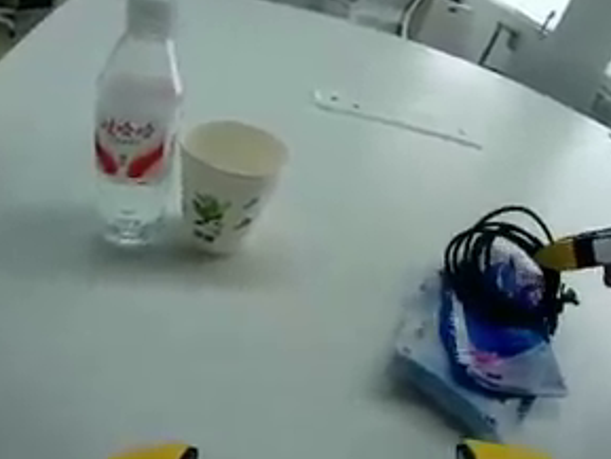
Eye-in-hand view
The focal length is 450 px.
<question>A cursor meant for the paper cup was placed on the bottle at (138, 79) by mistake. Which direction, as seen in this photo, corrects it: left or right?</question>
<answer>right</answer>
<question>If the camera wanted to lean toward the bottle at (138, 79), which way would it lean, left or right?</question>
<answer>left</answer>
